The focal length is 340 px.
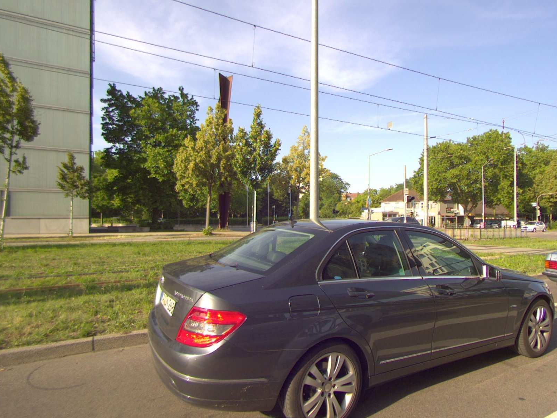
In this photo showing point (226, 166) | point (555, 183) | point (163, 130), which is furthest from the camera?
point (555, 183)

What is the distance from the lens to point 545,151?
68.9 m

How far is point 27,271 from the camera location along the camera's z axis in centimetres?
840

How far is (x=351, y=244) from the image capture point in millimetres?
3761

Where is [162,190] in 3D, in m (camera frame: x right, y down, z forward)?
(-13.16, -2.04, 39.23)

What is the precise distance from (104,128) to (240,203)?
3540cm

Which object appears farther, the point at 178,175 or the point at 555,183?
the point at 555,183

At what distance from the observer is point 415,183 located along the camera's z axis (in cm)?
6282

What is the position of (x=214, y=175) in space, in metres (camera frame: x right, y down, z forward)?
(-5.88, -3.00, 32.10)

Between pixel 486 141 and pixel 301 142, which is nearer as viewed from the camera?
pixel 301 142

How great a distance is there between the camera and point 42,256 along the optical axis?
37.3 feet

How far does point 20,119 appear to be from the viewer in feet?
40.4

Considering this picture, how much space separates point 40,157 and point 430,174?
2101 inches

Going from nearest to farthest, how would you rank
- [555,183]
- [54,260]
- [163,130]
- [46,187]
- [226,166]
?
[54,260] < [226,166] < [46,187] < [163,130] < [555,183]

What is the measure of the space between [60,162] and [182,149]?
9.31 metres

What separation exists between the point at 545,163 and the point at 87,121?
67116 mm

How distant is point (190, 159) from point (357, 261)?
86.3ft

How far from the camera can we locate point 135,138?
139 ft

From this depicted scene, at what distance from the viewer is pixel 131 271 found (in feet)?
27.2

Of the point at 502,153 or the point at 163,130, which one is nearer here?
the point at 163,130

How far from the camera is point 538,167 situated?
214ft

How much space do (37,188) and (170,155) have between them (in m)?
11.8

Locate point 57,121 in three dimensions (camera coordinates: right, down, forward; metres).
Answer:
(-20.01, -7.61, 31.81)
